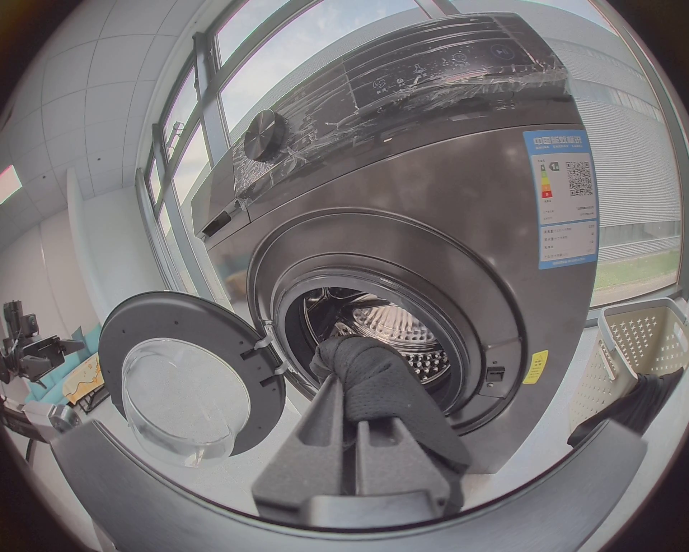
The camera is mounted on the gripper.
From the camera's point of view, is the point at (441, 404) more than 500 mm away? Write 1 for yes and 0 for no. 0
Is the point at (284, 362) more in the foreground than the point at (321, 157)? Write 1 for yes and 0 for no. 0
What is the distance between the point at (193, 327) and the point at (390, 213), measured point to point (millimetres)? ~370 mm
